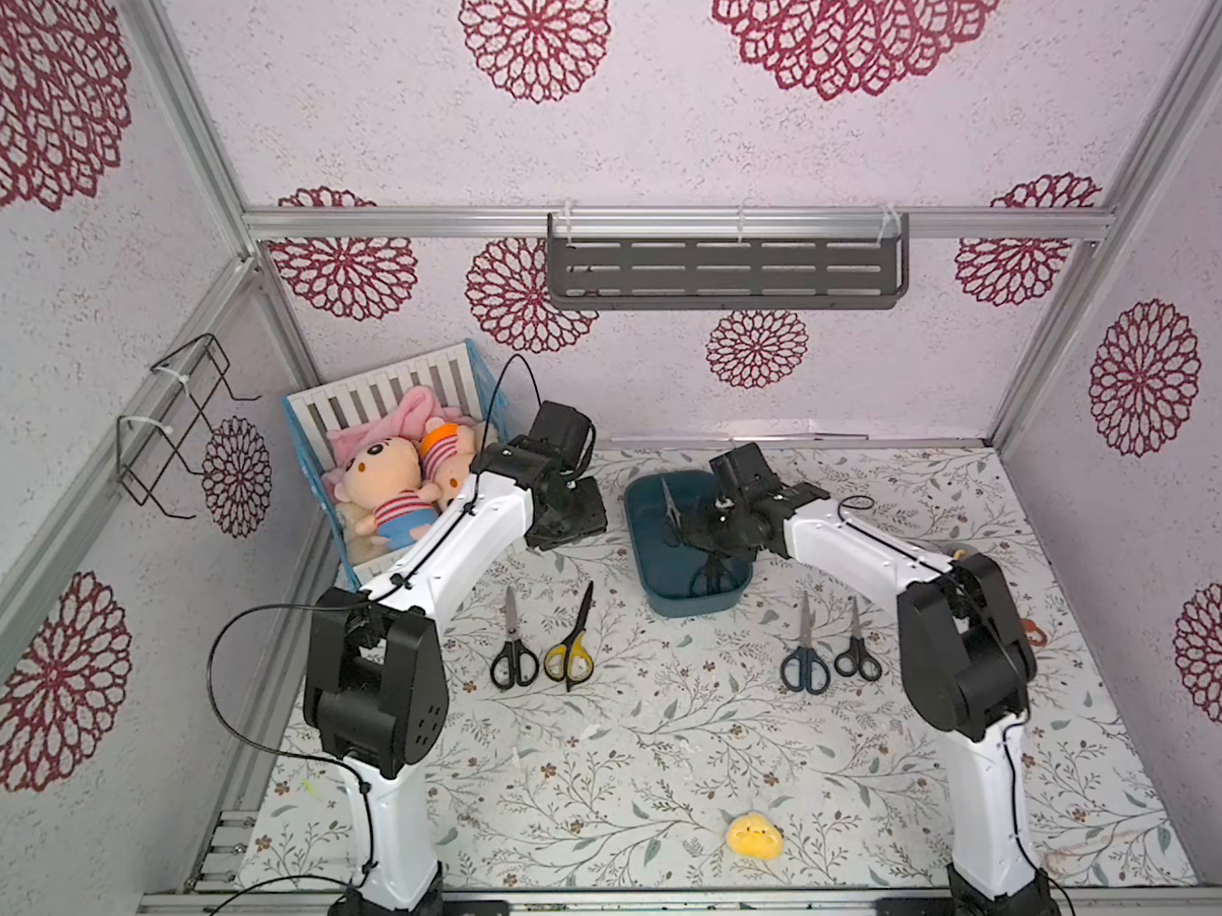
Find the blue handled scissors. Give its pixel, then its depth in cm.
(803, 669), 96.2 cm
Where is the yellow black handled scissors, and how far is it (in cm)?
(570, 661), 96.7 cm
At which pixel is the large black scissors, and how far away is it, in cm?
(515, 663), 96.8 cm
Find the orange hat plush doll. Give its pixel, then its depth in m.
(447, 450), 1.042 m
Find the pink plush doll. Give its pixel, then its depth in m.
(375, 467), 0.985 m
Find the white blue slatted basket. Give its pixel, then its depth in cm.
(384, 449), 99.5 cm
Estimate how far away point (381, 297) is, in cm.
106.3
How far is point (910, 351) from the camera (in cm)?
117.1
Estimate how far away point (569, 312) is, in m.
1.095
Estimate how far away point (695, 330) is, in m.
1.140
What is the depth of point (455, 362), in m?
1.096
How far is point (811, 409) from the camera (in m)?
1.266
